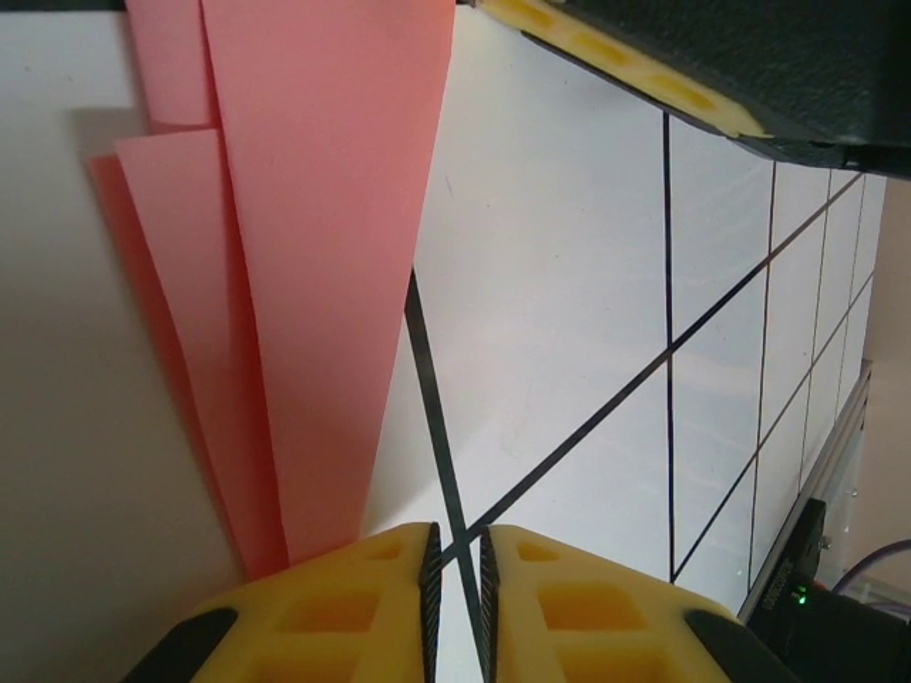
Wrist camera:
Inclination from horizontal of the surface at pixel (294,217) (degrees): 1
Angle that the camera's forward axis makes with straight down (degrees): 48
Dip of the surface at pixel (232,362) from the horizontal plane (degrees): 3
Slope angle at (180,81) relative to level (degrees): 1
